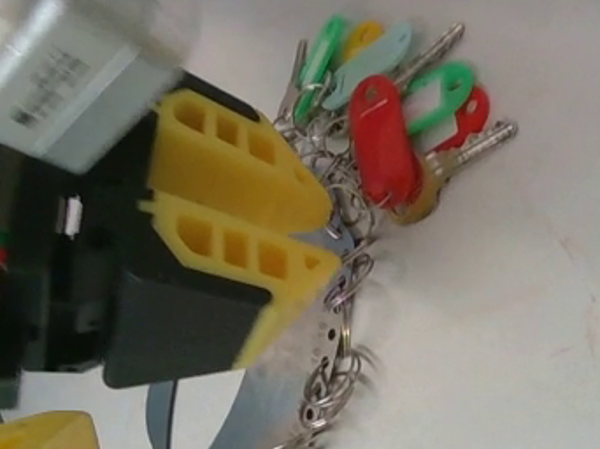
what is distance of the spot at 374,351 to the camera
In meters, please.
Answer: Somewhere near 0.231 meters.
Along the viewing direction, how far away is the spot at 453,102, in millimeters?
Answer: That's 220 millimeters.
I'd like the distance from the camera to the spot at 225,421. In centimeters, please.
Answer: 28.6 centimeters from the camera.
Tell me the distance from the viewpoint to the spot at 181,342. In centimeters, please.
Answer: About 17.9 centimeters.
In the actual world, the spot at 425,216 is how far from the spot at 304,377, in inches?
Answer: They're about 3.0 inches apart.
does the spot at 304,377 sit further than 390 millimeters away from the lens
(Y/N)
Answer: N.
